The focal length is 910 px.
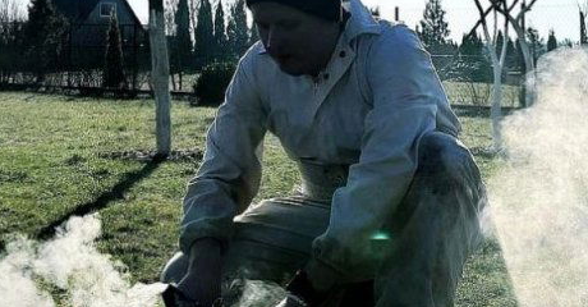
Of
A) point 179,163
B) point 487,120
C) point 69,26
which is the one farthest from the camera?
point 69,26

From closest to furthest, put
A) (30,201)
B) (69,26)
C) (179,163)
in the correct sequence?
(30,201) → (179,163) → (69,26)

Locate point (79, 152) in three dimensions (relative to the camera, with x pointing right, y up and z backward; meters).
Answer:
(-2.29, 0.00, -9.90)

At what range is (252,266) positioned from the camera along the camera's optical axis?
2.80 metres

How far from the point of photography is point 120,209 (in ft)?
21.4

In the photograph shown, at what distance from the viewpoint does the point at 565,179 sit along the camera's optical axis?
8.17 metres

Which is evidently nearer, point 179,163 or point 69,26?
point 179,163

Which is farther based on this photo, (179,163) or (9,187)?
(179,163)

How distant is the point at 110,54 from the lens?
75.7ft

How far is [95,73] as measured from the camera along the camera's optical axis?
24.4 meters

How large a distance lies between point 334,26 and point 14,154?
7966mm

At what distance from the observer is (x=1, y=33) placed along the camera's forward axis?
27.8 meters

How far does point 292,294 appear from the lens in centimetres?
216

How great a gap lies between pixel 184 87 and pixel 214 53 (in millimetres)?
7238

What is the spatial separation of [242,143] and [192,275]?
47 centimetres

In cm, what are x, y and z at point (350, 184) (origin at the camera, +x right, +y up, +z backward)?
(14, -8, -224)

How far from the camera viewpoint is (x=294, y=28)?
2.42 metres

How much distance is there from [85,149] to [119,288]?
246 inches

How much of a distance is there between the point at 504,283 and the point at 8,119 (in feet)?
38.8

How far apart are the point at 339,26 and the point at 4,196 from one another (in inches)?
204

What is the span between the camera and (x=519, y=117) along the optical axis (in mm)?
14913

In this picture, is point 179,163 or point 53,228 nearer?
point 53,228

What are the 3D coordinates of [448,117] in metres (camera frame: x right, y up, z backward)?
(0.43, 0.10, -2.52)
